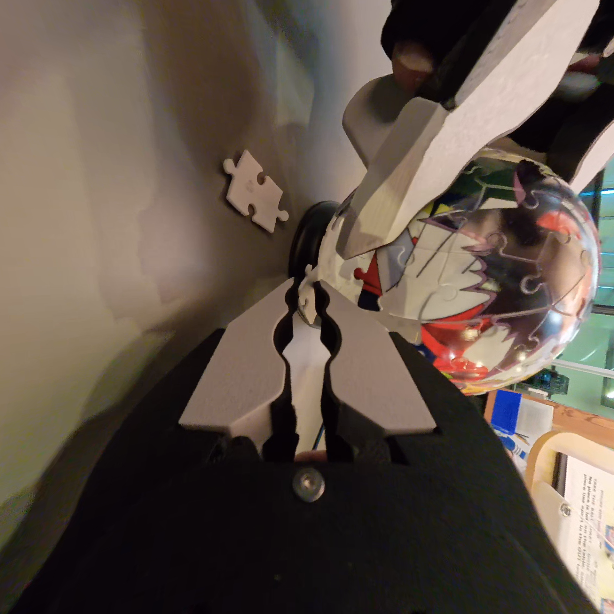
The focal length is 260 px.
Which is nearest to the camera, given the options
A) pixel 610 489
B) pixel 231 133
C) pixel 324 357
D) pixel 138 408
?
pixel 138 408

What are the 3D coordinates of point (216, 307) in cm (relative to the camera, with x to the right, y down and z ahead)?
(-4.3, 0.0, 12.2)

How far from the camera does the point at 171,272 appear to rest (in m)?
0.10

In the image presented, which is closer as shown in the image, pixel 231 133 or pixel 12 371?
pixel 12 371

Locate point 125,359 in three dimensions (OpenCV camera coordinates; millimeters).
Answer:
(-68, 20, 96)

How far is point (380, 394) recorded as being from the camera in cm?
7.2

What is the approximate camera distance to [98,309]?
87 millimetres

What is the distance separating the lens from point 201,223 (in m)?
0.11

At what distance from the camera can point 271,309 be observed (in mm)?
106

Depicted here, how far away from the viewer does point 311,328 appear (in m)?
0.19

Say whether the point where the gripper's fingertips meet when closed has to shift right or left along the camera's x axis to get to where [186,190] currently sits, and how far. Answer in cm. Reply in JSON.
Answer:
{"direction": "left", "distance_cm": 4.9}

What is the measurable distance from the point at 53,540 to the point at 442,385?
13.8 cm

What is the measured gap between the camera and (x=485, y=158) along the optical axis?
0.324ft

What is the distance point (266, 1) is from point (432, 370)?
0.17 meters

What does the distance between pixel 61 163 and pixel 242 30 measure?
0.10 meters

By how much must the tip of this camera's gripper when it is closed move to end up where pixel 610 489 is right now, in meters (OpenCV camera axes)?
(0.324, 0.209, 0.122)

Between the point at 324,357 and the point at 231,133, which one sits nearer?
the point at 231,133

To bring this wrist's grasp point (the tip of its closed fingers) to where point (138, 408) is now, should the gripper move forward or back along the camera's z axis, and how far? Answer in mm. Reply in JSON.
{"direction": "back", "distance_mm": 85}

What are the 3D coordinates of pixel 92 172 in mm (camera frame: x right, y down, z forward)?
(-67, -42, 80)

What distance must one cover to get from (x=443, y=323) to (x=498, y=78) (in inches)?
2.79

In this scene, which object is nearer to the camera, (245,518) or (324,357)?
(245,518)

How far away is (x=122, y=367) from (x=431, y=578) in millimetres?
105

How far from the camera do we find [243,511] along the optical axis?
0.151 ft

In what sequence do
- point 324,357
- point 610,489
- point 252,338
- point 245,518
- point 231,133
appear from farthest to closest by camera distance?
point 610,489
point 324,357
point 231,133
point 252,338
point 245,518

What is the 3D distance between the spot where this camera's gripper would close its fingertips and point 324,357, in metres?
0.08

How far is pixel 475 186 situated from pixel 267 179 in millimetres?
91

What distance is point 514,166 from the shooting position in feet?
0.31
